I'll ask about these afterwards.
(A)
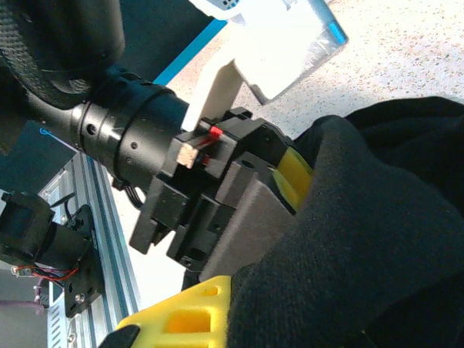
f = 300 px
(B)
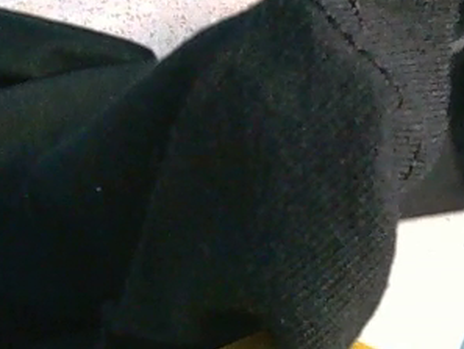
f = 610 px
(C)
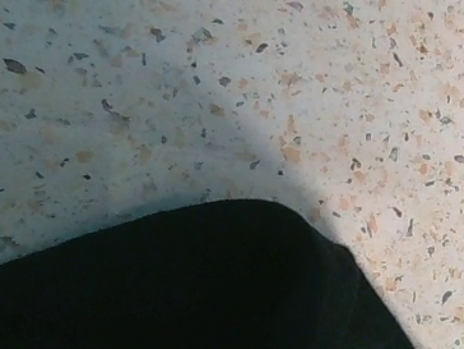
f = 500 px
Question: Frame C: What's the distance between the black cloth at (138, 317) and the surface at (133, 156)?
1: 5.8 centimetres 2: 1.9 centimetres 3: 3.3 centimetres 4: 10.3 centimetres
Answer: 3

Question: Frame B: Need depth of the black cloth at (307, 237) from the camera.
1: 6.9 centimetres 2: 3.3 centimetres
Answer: 1

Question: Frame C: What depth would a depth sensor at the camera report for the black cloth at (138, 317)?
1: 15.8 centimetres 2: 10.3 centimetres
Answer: 2

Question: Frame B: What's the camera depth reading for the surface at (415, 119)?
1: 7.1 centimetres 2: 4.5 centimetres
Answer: 1

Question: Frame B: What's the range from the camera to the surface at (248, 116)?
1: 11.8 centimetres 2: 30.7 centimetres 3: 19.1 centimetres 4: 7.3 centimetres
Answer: 4

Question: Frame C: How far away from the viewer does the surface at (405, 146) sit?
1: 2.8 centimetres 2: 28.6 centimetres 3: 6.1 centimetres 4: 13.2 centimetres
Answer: 4

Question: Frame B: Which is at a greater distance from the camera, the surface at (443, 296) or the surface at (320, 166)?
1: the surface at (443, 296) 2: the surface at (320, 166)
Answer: 1

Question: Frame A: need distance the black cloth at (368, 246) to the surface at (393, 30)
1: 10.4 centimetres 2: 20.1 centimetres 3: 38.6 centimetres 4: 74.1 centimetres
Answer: 3

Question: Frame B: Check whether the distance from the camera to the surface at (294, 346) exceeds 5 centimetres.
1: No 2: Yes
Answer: 2

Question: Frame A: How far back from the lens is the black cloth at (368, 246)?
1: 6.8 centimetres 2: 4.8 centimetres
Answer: 1

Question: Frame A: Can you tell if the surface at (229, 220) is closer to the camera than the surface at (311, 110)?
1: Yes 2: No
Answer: 1

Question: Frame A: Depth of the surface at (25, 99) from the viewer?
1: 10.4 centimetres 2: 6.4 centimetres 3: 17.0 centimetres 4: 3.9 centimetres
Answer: 3

